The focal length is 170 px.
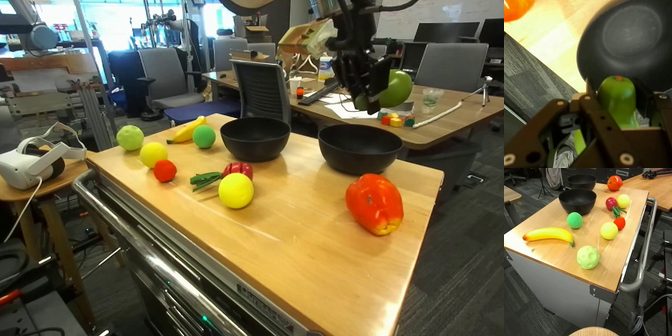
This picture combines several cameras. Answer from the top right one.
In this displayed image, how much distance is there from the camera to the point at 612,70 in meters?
0.307

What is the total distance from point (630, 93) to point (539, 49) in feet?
0.705

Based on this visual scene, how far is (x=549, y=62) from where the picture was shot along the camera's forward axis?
1.072 ft

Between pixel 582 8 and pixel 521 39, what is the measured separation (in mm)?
118

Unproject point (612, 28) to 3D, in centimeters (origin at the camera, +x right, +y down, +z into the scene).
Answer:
(3.8, -8.7, 27.1)

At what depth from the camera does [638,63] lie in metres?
0.306

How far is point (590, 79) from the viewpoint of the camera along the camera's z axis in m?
0.163

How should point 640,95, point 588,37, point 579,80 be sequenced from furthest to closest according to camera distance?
point 579,80 > point 588,37 > point 640,95

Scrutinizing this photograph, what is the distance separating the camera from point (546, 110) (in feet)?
0.359

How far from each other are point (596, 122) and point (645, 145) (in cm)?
2.7

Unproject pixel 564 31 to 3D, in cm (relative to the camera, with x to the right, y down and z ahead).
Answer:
(-3.8, -8.5, 28.0)

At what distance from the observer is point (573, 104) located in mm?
127

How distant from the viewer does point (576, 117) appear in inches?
4.65

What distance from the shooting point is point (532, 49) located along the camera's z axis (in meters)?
0.305

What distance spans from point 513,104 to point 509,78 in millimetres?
410

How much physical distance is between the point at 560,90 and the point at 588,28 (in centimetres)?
148.6

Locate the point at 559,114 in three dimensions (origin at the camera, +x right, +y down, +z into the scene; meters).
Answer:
(-0.018, 0.019, 0.108)

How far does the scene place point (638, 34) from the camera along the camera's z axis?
0.907 feet

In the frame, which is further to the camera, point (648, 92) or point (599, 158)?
point (648, 92)

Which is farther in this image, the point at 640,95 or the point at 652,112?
the point at 640,95

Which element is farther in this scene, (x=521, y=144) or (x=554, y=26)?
(x=554, y=26)

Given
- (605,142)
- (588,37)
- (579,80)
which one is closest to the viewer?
(605,142)

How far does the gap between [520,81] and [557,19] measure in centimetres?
145.9
